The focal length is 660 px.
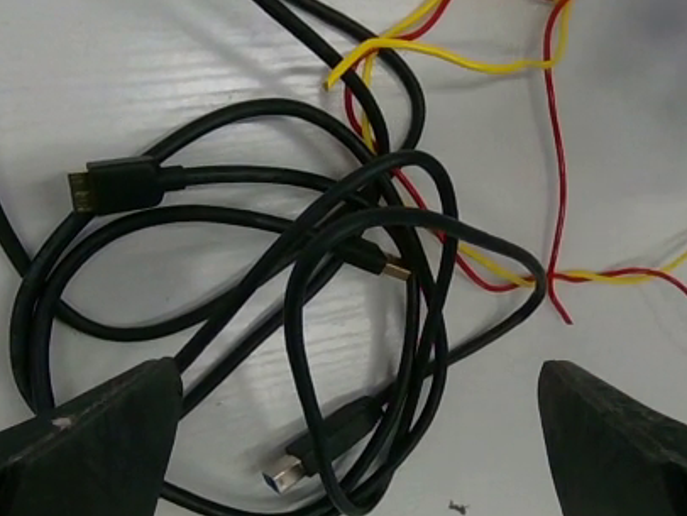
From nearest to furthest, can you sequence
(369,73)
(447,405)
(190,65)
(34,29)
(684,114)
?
(34,29)
(190,65)
(369,73)
(447,405)
(684,114)

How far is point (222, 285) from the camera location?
0.769 ft

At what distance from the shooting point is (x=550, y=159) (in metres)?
0.298

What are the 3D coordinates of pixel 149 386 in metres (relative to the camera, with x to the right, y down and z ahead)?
(-0.039, 0.026, 0.134)

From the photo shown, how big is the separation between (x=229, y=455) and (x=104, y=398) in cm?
13.3

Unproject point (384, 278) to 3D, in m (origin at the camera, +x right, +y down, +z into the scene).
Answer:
(0.017, 0.008, 0.264)

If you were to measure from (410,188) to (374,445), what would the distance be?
102mm

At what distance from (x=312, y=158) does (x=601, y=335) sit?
17.9 cm

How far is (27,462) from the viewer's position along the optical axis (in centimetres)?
9.0

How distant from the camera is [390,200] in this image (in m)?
0.249

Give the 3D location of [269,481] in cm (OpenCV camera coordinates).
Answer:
(-2.7, 8.2, 23.9)

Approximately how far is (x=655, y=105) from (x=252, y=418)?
9.71 inches

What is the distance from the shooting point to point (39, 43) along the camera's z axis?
0.203 m

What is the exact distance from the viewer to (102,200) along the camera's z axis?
19.8 centimetres

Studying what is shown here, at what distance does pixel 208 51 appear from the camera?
8.86 inches

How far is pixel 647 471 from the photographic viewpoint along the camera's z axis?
8.6 centimetres

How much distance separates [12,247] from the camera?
0.655ft

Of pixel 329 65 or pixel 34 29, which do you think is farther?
pixel 329 65

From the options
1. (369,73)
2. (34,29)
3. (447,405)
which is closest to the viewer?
(34,29)

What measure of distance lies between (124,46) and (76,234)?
6.0 centimetres

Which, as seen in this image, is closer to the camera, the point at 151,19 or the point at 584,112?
the point at 151,19

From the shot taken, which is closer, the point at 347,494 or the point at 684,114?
the point at 347,494

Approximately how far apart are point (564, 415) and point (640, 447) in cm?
3.8
